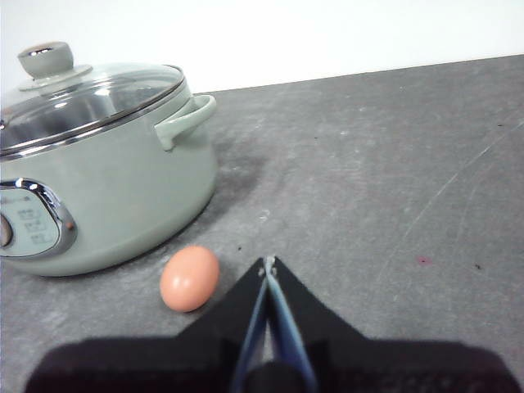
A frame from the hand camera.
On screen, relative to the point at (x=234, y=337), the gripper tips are higher.
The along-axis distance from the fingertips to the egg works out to 12 centimeters.
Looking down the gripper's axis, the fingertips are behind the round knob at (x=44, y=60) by 24 centimeters.
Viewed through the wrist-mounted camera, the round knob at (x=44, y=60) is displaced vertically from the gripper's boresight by 6 centimeters up.
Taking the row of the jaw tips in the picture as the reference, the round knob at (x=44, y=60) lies above it.
